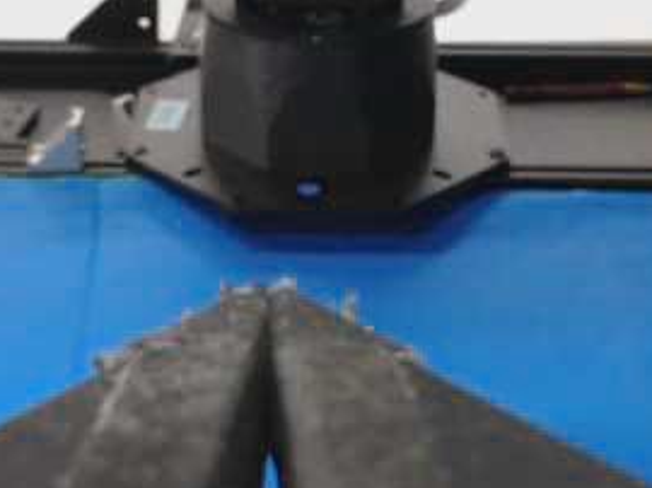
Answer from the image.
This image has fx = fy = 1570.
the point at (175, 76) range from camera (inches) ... 36.4
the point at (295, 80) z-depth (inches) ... 31.4
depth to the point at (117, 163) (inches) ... 34.0
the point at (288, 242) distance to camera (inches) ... 30.6
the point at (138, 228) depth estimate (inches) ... 30.8
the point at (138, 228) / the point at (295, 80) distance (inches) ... 4.3
